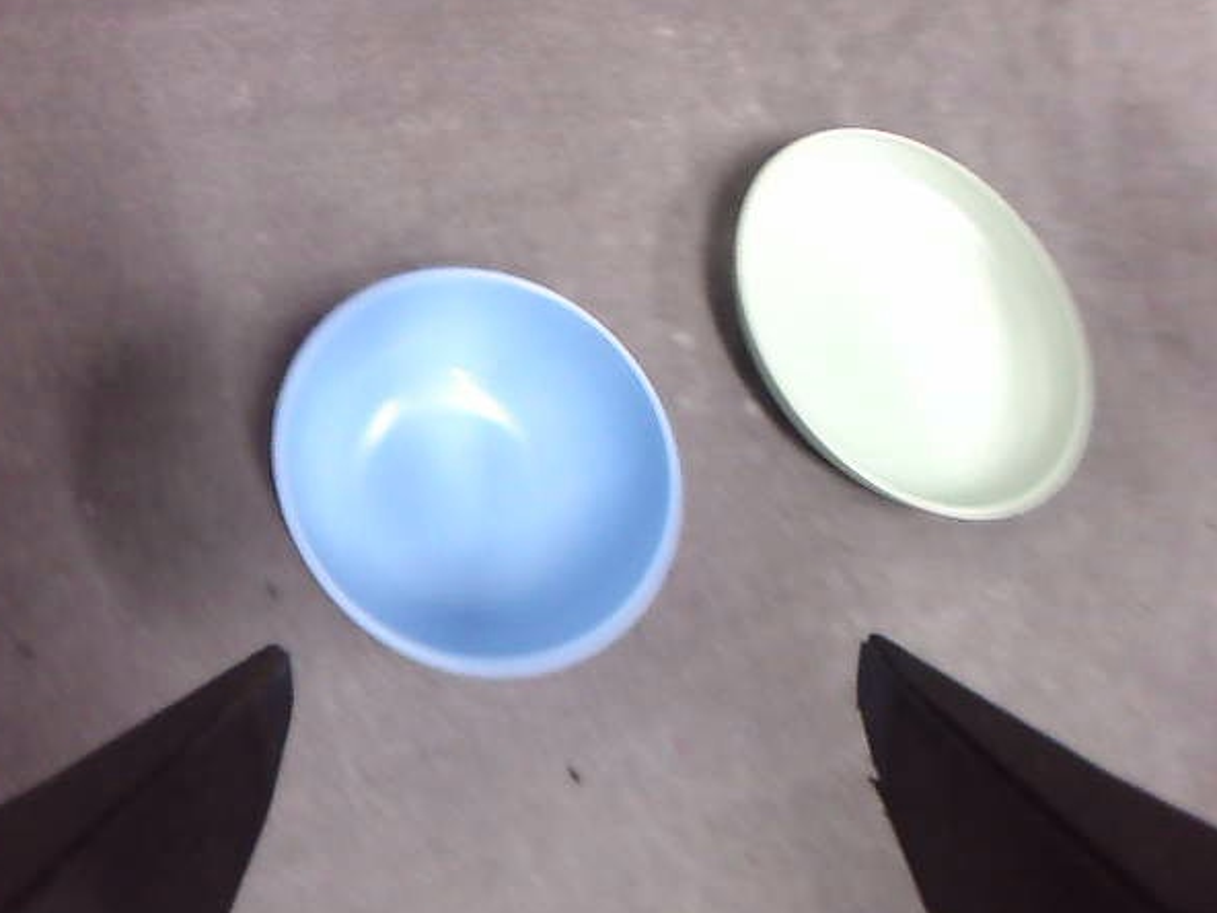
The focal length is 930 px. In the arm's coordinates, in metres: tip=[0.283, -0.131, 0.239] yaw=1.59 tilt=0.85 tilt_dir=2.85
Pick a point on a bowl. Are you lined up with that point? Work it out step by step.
Bowl: at (477, 469)
Where the gripper would land if lowered vertically: (369, 799)
Gap right in the image: about 0.026 m
Gap up in the image: about 0.115 m
Image right, in the arm's axes = (cos(yaw), sin(yaw)) = (cos(1.59), sin(1.59)) = (-0.019, 1.000)
Image up, in the arm's axes = (-sin(yaw), cos(yaw)) = (-1.000, -0.019)
Move = gap right * image right + gap up * image up = 0.026 * (-0.019, 1.000) + 0.115 * (-1.000, -0.019) = (-0.115, 0.024) m
Goal = tip + move = (0.283, -0.131) + (-0.115, 0.024) = (0.168, -0.107) m
Distance to move = sqrt((-0.115)^2 + 0.024^2) = 0.117 m
Lined up (within 0.02 m)? 0.117 >= 0.02, so no
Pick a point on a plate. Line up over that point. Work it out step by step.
Plate: at (913, 319)
Where the gripper would land if lowered vertically: (369, 799)
Gap right in the image: about 0.246 m
Gap up in the image: about 0.230 m
Image right, in the arm's axes = (cos(yaw), sin(yaw)) = (cos(1.59), sin(1.59)) = (-0.019, 1.000)
Image up, in the arm's axes = (-sin(yaw), cos(yaw)) = (-1.000, -0.019)
Move = gap right * image right + gap up * image up = 0.246 * (-0.019, 1.000) + 0.230 * (-1.000, -0.019) = (-0.235, 0.242) m
Goal = tip + move = (0.283, -0.131) + (-0.235, 0.242) = (0.048, 0.111) m
Distance to move = sqrt((-0.235)^2 + 0.242^2) = 0.337 m
Lined up to begin with (within 0.02 m)? 0.337 >= 0.02, so no
